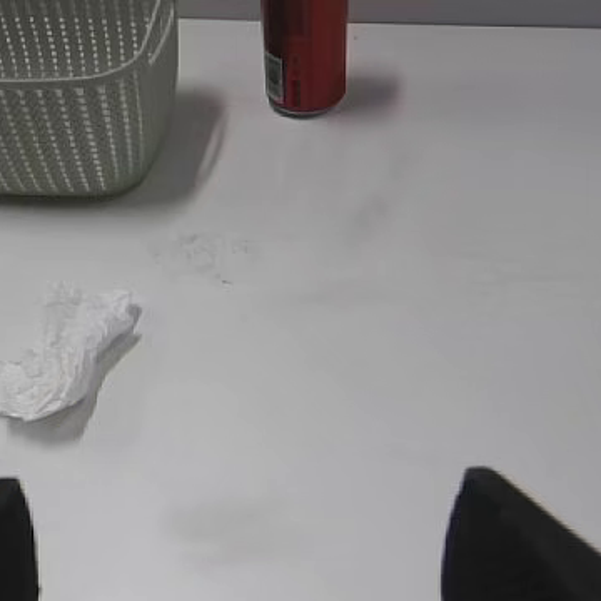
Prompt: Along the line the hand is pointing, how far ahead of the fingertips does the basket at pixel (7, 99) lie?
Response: about 37.2 centimetres

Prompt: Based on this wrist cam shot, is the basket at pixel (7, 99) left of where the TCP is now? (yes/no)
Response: yes

